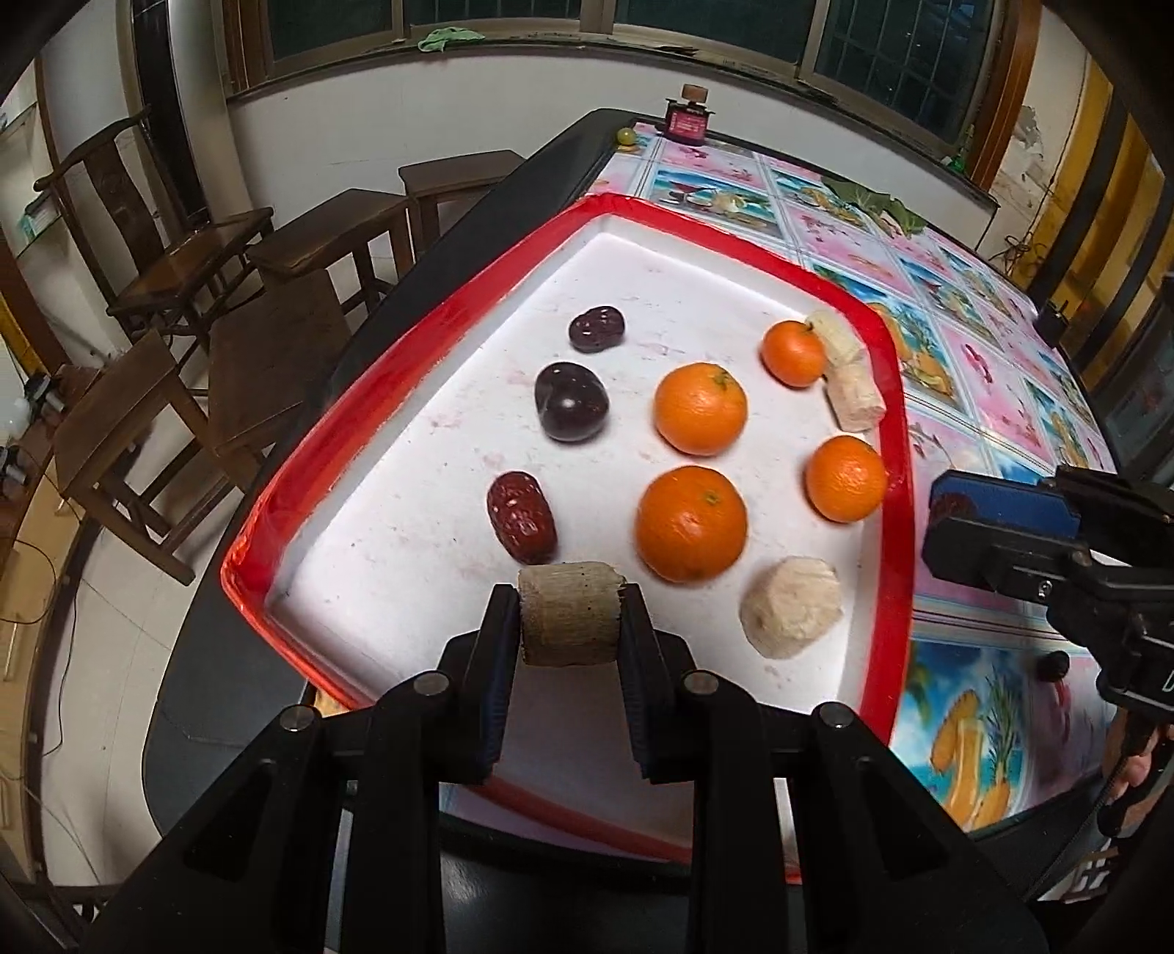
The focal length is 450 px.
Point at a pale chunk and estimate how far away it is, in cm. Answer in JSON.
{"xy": [569, 613], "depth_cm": 10.9}
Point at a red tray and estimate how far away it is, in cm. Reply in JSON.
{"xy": [897, 410], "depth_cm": 18.1}
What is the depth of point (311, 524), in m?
0.137
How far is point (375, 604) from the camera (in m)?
0.133
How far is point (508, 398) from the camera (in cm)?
18.3
